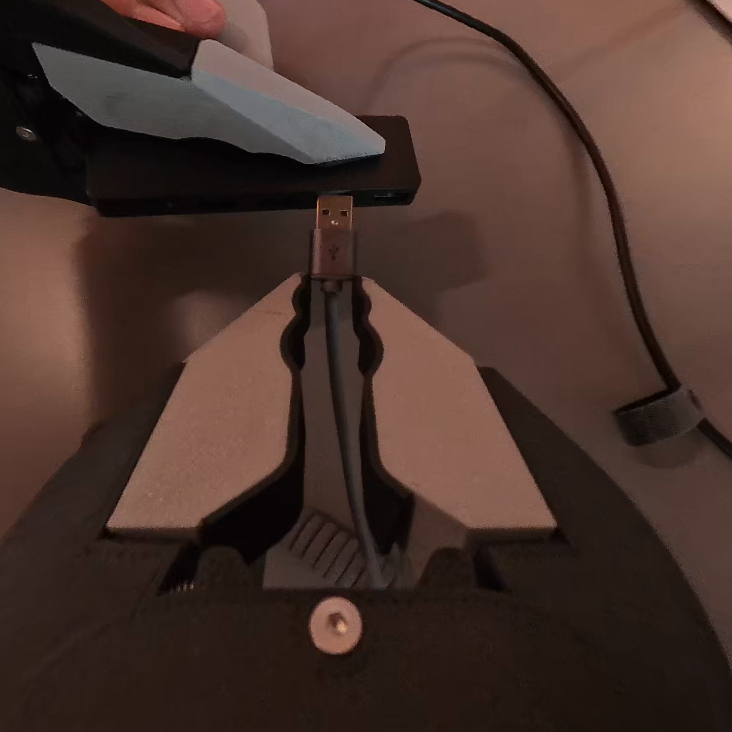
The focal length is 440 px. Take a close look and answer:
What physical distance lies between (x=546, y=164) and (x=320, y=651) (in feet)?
0.702

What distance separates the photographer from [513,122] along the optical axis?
0.677 ft

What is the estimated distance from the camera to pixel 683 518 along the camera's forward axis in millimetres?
173

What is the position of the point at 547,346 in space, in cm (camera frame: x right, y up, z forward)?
(7.3, 1.0, 18.6)

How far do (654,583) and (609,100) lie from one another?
8.84 inches

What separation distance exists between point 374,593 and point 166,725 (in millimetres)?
24

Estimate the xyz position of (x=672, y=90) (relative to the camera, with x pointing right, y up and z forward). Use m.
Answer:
(0.143, 0.132, 0.206)

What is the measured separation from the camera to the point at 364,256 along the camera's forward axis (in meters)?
0.196

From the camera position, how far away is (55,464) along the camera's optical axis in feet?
0.598

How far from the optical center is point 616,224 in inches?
7.36

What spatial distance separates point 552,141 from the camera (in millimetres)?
203

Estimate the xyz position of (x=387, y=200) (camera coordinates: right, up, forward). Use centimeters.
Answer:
(0.7, 6.0, 15.2)

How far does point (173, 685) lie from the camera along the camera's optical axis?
4.8 centimetres

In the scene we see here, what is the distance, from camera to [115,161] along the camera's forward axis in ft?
0.415

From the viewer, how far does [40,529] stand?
0.063 metres
